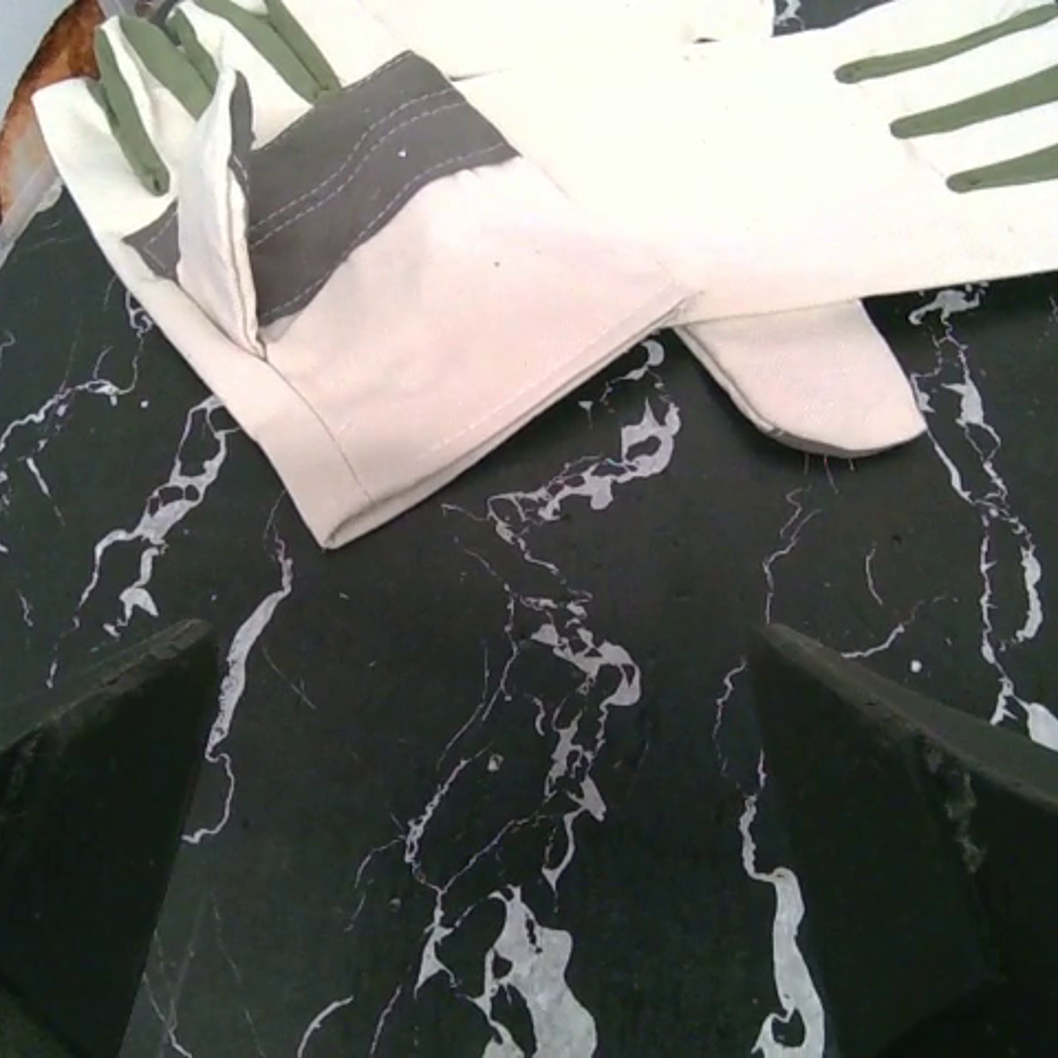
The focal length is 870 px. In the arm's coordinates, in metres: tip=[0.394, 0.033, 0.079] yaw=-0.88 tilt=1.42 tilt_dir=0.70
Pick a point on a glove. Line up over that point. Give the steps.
Glove: at (373, 276)
Spot straight below the gripper: (508, 764)
Error right in the image ≈ -0.040 m
Error up in the image ≈ 0.150 m
Image right, in the arm's axes = (cos(yaw), sin(yaw)) = (cos(-0.88), sin(-0.88)) = (0.637, -0.771)
Image up, in the arm's axes = (-sin(yaw), cos(yaw)) = (0.771, 0.637)
Move = error right × image right + error up × image up = -0.040 × (0.637, -0.771) + 0.150 × (0.771, 0.637) = (0.090, 0.126) m
Target = tip + move = (0.394, 0.033) + (0.090, 0.126) = (0.484, 0.159) m
Length of the move = √(0.090² + 0.126²) = 0.155 m
Lined up before moving (within 0.02 m)? 0.155 ≥ 0.02, so no
